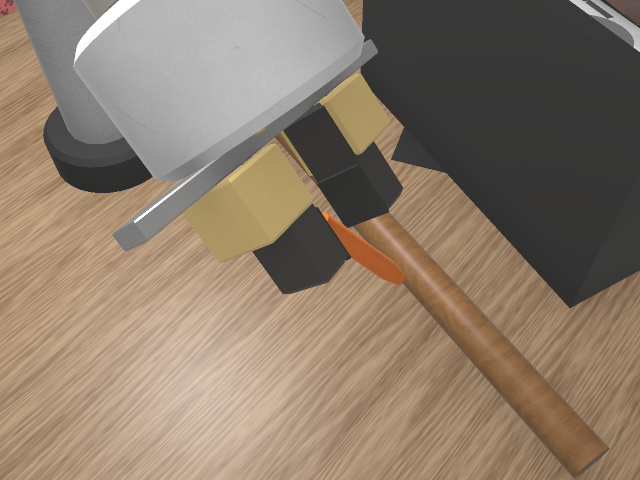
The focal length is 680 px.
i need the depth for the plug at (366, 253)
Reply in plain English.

I'd say 0.228 m.

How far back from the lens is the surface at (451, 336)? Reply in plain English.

0.407 m or so.

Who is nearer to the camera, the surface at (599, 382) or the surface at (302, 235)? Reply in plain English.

It's the surface at (302, 235).

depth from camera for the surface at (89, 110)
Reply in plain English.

Maybe 0.456 m.

